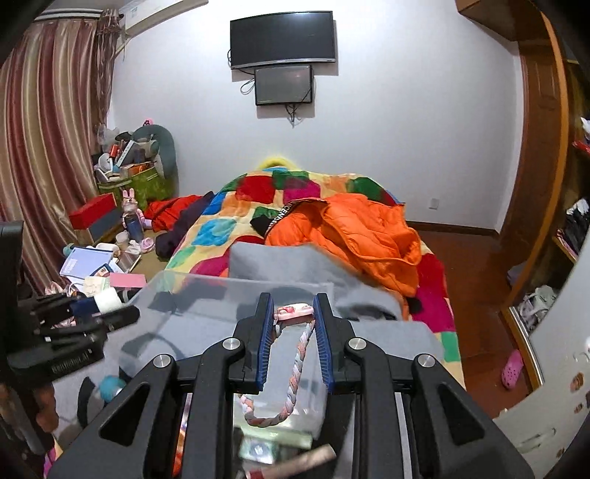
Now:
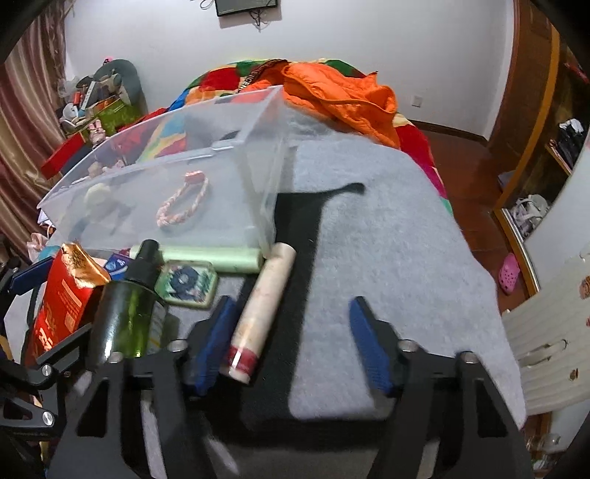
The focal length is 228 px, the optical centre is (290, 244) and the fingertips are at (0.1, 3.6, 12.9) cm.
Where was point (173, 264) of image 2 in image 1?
[250, 438]
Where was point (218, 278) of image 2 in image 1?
[280, 448]
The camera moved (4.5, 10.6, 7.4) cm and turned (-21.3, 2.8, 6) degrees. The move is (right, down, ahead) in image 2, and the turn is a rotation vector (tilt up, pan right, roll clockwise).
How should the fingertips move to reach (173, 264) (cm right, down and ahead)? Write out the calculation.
In image 1: (250, 438)
Lens distortion: large, but it has little effect on this depth
With the camera's turn undone = (250, 438) rotated by (21.3, -2.8, -6) degrees = (260, 327)
Shift in x = 260 - 173 = 87 px
Pixels from centre = 260 - 290 = -30 px
Depth = (focal length * move right - pixels from centre * move ahead) / shift = (228 * 4.5 - (-30) * 7.4) / 87 = (1026 - (-222)) / 87 = 1248 / 87 = 14.3 cm
Right of the camera ~ -8.0 cm
Down from the camera ~ 1.3 cm
Offset = (right, down, depth) - fingertips = (-8.0, 1.3, 14.3) - (0.1, 3.6, 12.9) = (-8.1, -2.3, 1.4) cm
Between the fingers? no
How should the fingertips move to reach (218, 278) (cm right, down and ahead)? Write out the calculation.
In image 1: (280, 448)
Lens distortion: too large to triangulate
Depth ~ 14.3 cm
Right of the camera ~ -4.7 cm
Down from the camera ~ 2.2 cm
Offset = (right, down, depth) - fingertips = (-4.7, 2.2, 14.3) - (0.1, 3.6, 12.9) = (-4.8, -1.4, 1.4) cm
Between the fingers? no
